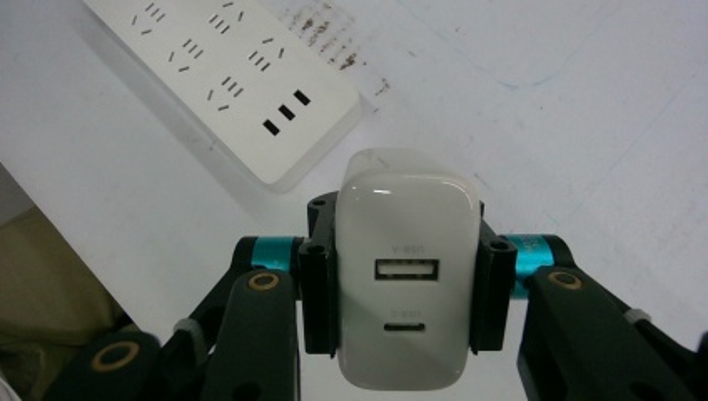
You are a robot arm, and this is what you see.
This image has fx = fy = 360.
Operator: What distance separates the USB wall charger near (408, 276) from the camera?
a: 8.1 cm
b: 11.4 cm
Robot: a: 8.1 cm
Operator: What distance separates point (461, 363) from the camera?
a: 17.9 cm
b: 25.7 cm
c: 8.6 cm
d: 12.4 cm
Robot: c: 8.6 cm
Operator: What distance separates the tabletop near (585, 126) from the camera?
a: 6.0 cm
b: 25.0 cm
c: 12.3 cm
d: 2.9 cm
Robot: b: 25.0 cm
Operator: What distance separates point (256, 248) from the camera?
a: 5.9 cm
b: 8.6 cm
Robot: b: 8.6 cm
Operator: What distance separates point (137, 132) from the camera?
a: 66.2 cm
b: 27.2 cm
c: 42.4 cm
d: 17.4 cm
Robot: b: 27.2 cm
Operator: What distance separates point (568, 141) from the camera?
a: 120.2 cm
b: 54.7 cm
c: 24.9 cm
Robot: c: 24.9 cm
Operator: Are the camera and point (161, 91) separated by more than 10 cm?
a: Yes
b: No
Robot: a: Yes
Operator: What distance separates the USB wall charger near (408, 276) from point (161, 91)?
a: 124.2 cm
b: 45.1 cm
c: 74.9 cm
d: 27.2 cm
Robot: d: 27.2 cm
